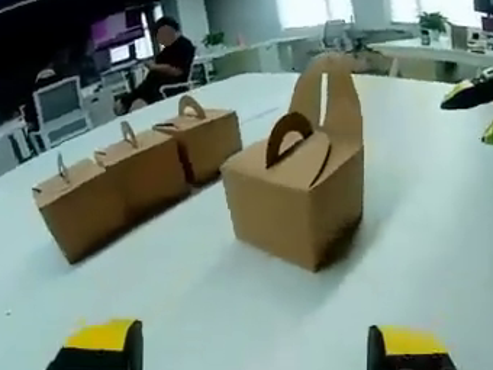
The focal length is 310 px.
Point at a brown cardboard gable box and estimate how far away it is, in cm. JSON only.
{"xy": [293, 195], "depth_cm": 22.6}
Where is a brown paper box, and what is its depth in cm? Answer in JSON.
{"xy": [206, 134], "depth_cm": 42.1}
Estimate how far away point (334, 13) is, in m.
4.384
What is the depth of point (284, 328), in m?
0.208
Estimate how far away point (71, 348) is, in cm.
7.8
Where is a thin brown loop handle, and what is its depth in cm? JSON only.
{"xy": [293, 122], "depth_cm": 26.6}
